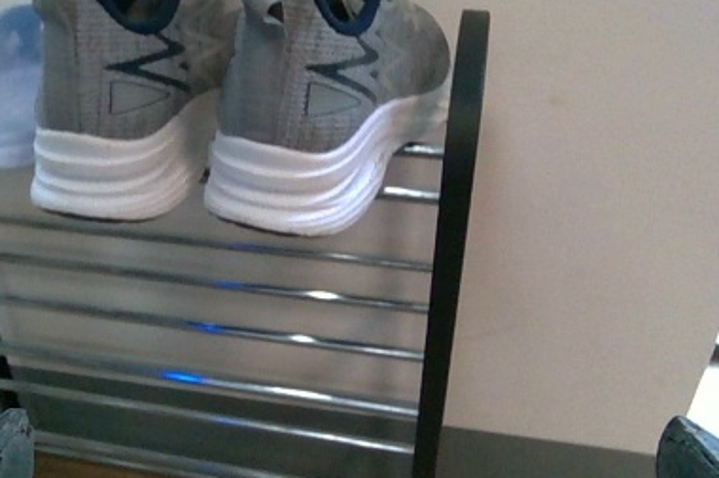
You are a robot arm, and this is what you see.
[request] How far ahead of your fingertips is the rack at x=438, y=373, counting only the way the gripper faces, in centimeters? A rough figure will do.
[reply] 27
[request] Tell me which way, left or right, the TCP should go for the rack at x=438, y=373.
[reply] right
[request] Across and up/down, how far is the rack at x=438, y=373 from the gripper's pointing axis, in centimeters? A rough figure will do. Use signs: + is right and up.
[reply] (8, -20)
